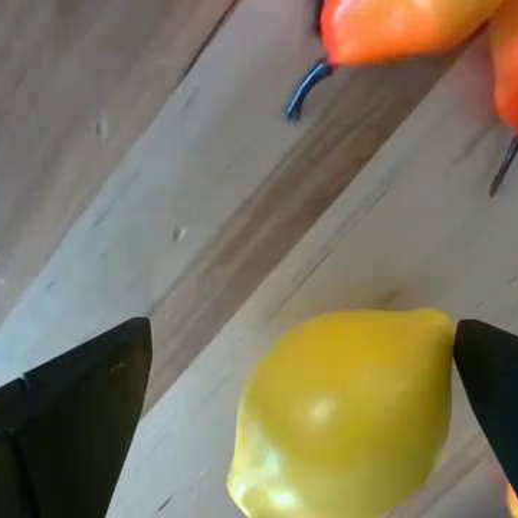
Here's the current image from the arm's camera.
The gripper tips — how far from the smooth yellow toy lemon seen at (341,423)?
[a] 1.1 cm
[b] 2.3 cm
b
